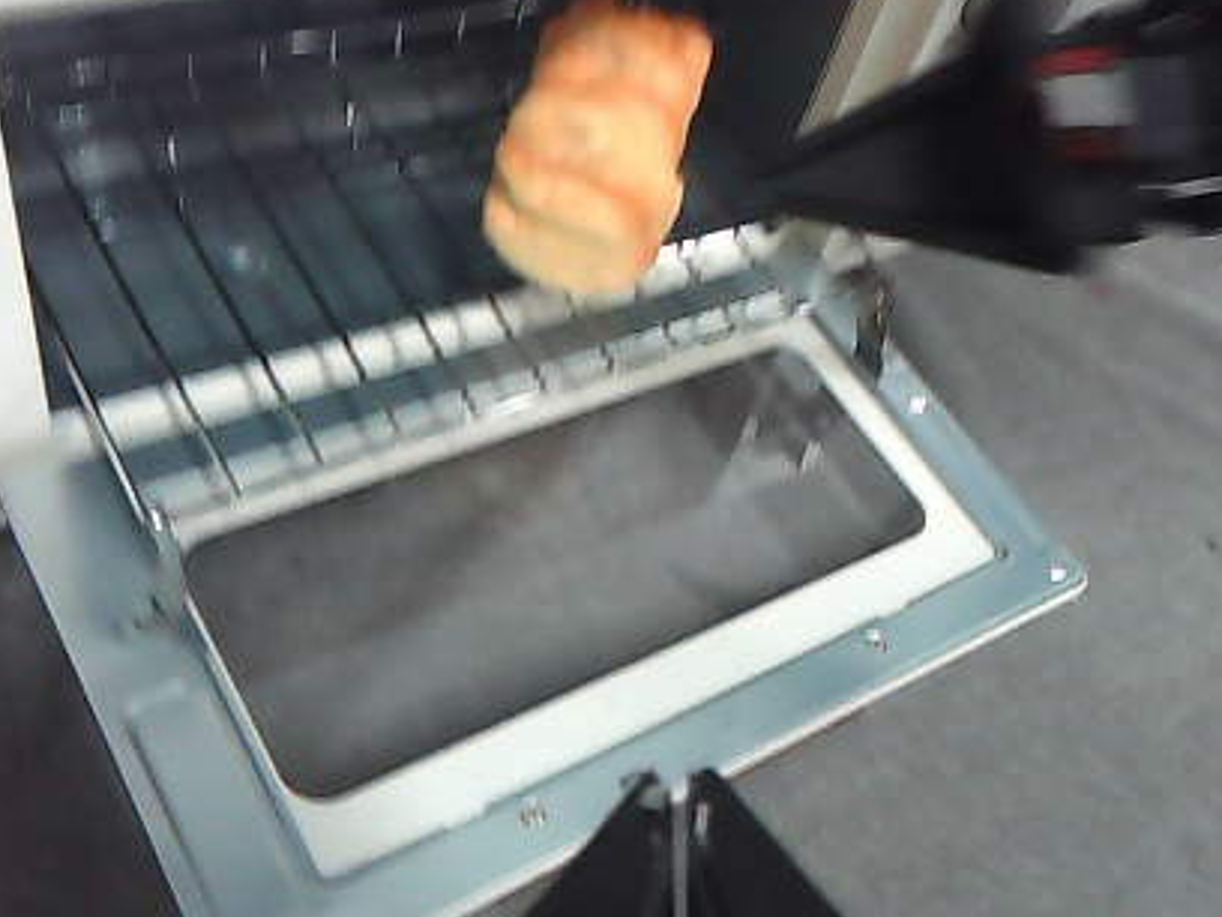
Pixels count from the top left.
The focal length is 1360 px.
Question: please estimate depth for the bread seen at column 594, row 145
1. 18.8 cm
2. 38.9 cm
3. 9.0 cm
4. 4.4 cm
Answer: 2

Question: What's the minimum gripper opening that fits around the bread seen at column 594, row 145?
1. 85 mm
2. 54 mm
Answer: 2

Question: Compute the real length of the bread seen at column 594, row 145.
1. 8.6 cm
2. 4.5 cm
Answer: 1

